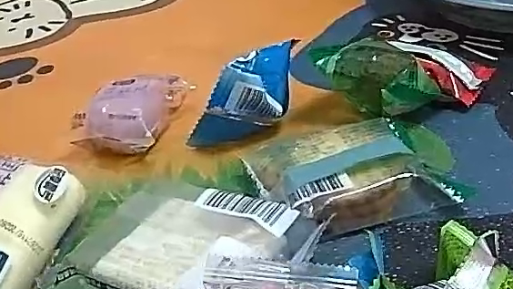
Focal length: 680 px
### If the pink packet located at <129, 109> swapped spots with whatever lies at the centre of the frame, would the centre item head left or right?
left

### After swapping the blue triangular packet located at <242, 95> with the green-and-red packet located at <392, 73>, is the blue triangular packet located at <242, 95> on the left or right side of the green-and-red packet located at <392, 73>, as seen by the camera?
right

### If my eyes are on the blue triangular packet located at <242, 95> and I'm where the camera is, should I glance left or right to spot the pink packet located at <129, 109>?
left

